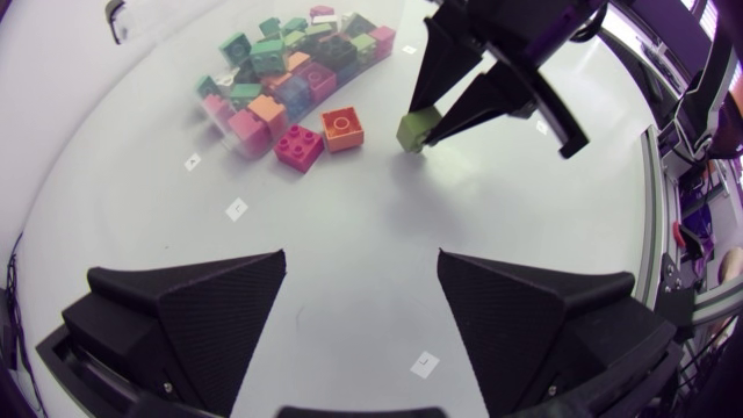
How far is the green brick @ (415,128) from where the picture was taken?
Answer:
Its depth is about 19.1cm.
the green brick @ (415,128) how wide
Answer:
Best guess: 2.4cm.
